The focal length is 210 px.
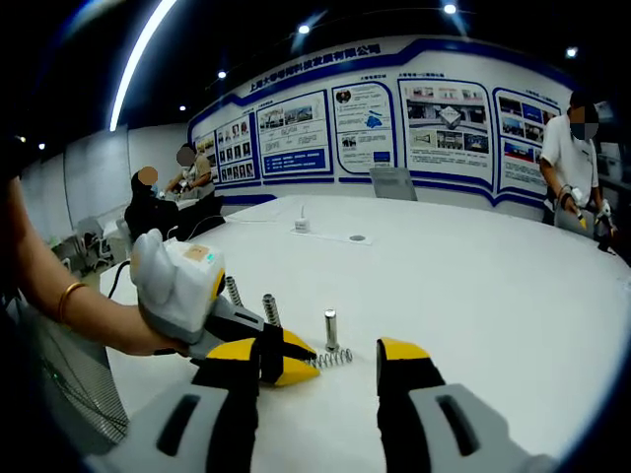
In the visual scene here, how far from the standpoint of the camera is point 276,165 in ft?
9.036

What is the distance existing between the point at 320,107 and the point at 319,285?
7.930 ft

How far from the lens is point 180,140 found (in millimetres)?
3587

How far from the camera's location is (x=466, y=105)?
1.285m

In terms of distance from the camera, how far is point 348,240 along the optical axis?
530 millimetres

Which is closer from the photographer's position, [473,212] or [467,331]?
[467,331]

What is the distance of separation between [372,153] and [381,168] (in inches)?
30.22

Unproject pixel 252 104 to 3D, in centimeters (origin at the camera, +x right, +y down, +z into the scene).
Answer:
(-101.4, -211.6, 252.9)

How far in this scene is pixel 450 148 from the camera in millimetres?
1583

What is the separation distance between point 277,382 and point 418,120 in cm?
225.2

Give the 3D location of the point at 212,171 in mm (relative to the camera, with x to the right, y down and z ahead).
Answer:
(-2151, -1442, 3600)

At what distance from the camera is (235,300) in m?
0.292

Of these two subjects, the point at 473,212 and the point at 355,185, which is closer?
the point at 473,212

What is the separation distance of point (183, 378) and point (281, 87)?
121.25 inches

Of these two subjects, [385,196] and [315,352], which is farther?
[385,196]

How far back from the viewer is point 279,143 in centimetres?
257.9

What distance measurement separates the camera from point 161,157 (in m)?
3.288
